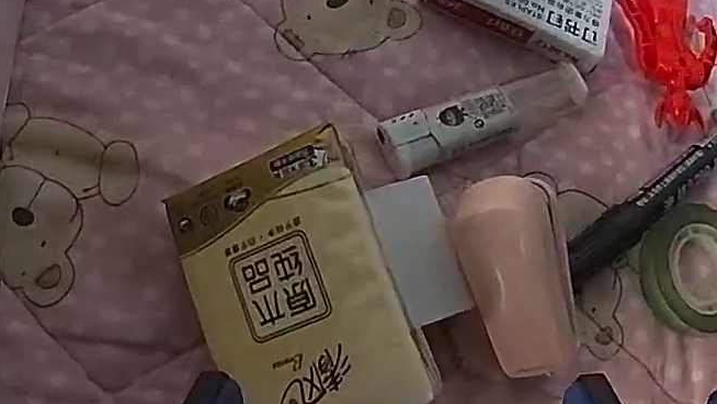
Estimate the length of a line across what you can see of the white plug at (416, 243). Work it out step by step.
Real size ≈ 4.1 cm
Edge pixels: (396, 183), (441, 319)
Apparent size = sqrt((441 - 396)^2 + (319 - 183)^2) = 143 px
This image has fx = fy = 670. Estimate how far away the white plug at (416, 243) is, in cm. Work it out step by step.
Distance = focal length * real size / apparent size = 670 * 4.1 / 143 = 19.2 cm
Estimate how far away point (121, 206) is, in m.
0.190
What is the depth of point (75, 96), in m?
0.196
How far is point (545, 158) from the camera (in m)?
0.233
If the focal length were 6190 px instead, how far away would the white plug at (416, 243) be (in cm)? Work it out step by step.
Distance = focal length * real size / apparent size = 6190 * 4.1 / 143 = 177.5 cm
